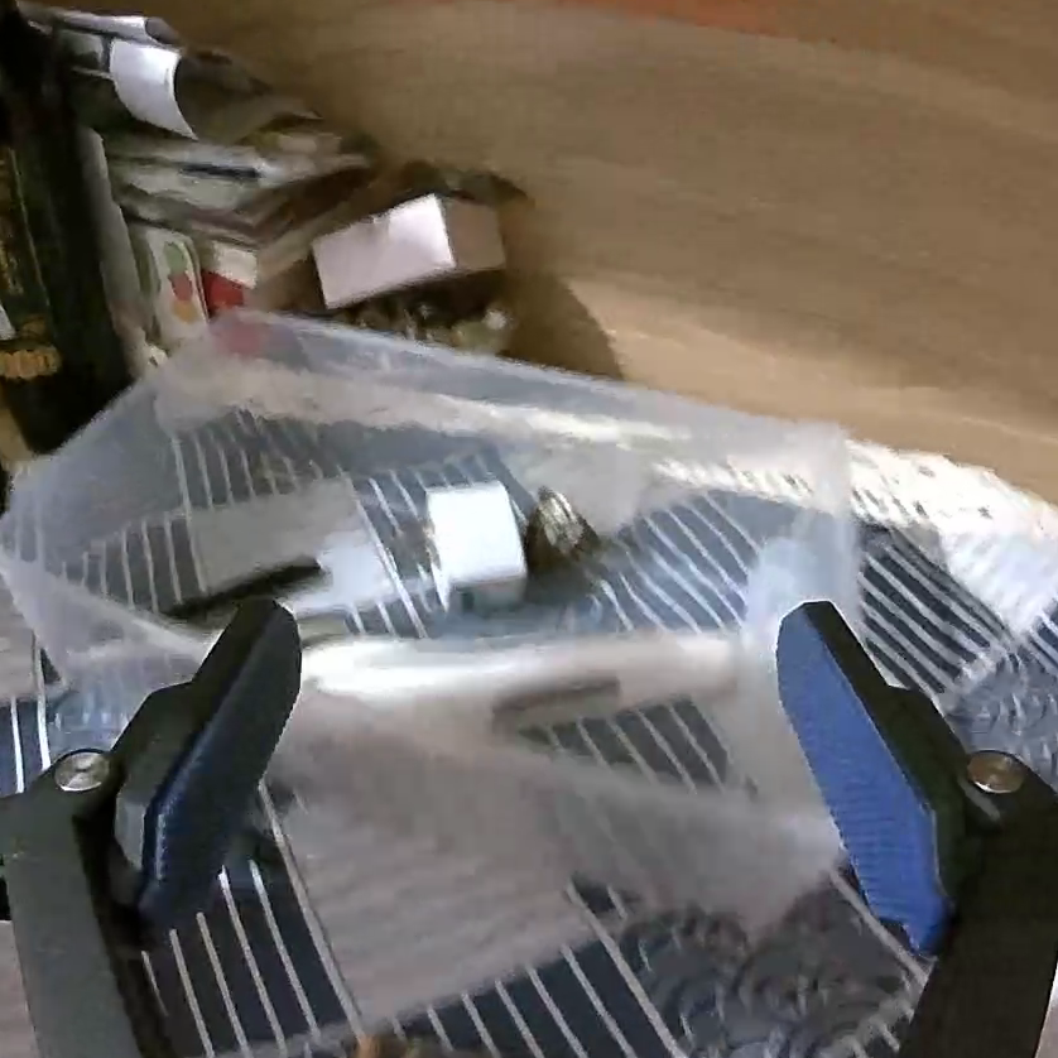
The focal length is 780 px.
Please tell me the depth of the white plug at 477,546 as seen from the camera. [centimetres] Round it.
27 cm
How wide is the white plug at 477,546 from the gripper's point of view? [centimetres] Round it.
3 cm
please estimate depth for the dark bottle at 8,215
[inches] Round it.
11 in
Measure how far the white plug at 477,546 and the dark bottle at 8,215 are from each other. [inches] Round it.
10 in
